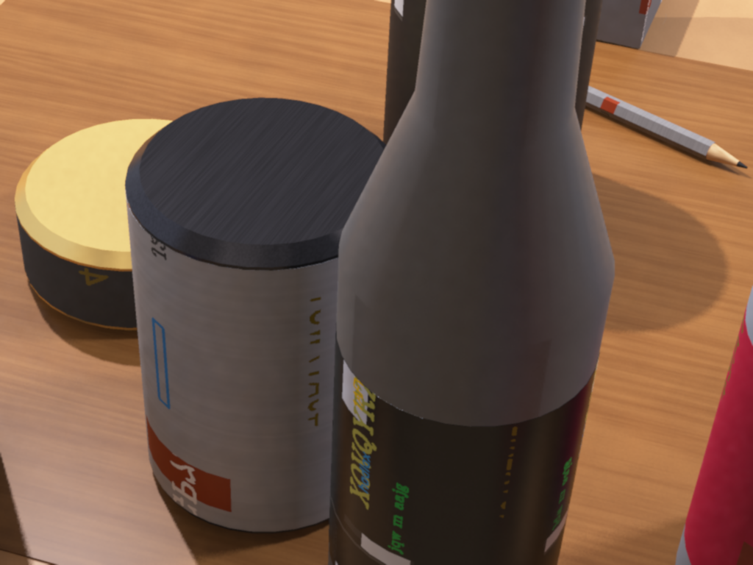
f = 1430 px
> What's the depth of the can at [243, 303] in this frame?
14.2 inches
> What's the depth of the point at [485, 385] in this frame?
11.6 inches
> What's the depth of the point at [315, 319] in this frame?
14.5 inches
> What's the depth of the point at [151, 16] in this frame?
25.5 inches
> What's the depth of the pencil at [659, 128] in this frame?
23.1 inches
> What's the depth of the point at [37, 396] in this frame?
18.2 inches
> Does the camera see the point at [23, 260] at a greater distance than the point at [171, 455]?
yes
